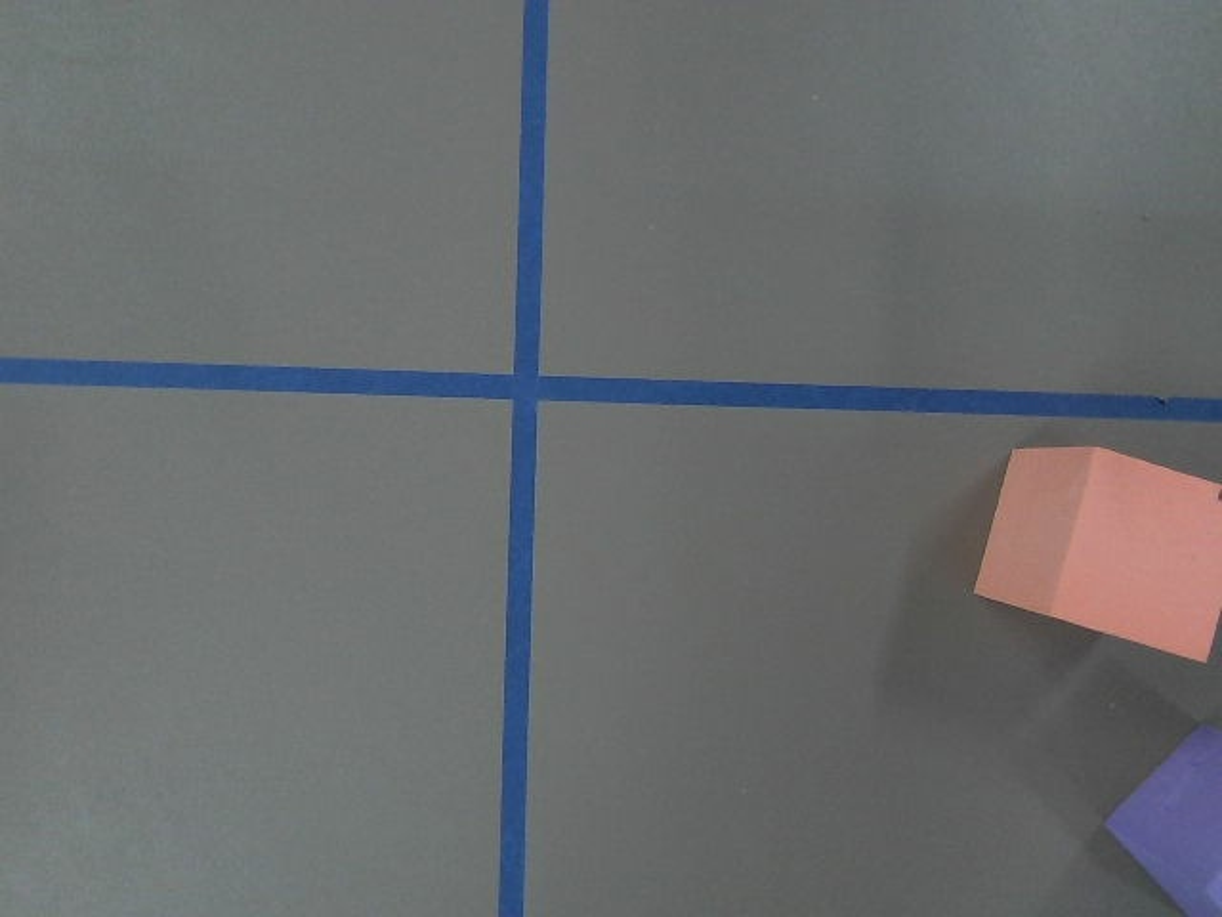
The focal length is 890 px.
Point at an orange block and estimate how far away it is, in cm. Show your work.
Position in the image: (1104, 539)
Endpoints: (1088, 627), (1138, 461)
Span in the image = sqrt((1138 - 1088)^2 + (627 - 461)^2) = 173 px
Actual span ≈ 6.1 cm
Depth = focal length * actual span / span in the image = 890 * 6.1 / 173 = 31.4 cm
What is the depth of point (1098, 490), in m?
0.308
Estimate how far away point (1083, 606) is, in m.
0.307
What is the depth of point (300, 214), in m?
0.352
